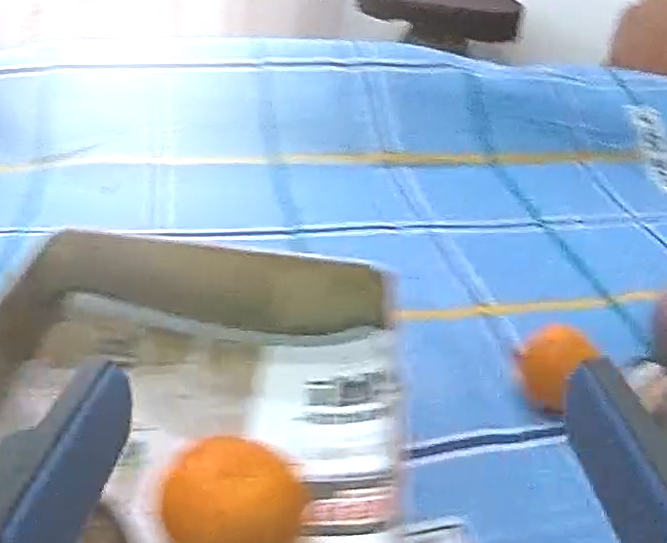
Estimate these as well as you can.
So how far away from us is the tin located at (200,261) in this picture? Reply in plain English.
From the viewpoint of this photo, the tin located at (200,261) is 10.0 in away.
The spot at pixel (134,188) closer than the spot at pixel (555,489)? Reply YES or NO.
NO
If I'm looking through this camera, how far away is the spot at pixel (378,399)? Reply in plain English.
In camera coordinates, the spot at pixel (378,399) has a depth of 9.5 in.
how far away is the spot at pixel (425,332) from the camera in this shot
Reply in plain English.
The camera is separated from the spot at pixel (425,332) by 11.3 in.
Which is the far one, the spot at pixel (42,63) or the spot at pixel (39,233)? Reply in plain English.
Seen from the camera, of the spot at pixel (42,63) and the spot at pixel (39,233) the further one is the spot at pixel (42,63).
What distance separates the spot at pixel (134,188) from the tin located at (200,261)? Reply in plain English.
The direct distance between the spot at pixel (134,188) and the tin located at (200,261) works out to 5.6 in.
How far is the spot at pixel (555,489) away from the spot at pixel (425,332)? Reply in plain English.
The spot at pixel (555,489) and the spot at pixel (425,332) sit about 3.9 in from each other.
